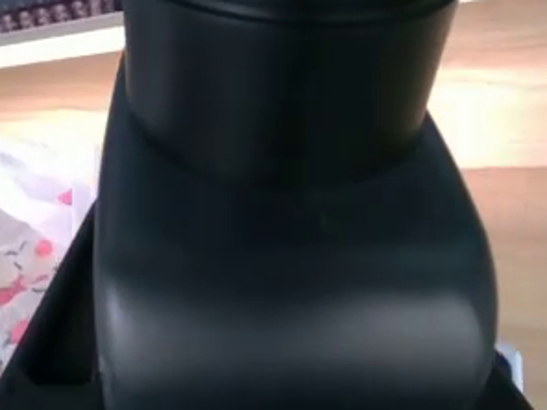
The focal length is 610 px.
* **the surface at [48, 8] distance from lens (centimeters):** 204.6
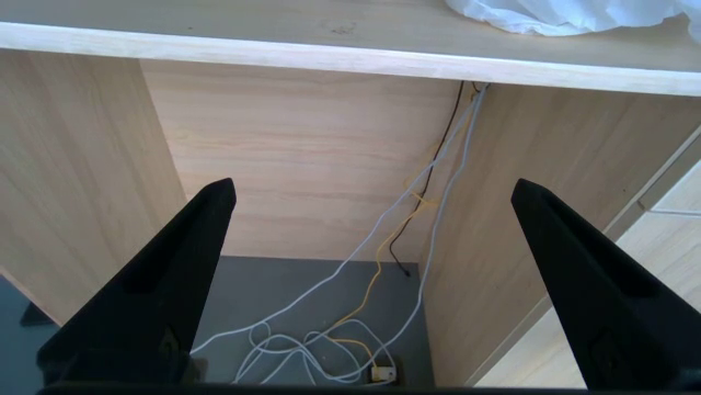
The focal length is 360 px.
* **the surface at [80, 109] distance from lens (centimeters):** 64.1
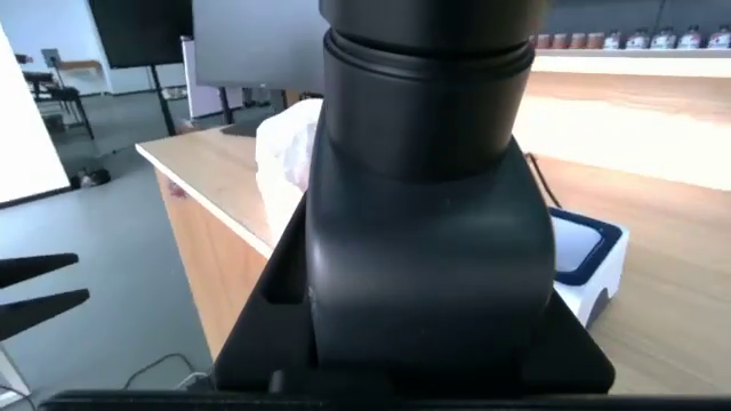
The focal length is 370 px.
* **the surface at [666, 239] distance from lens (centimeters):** 42.8
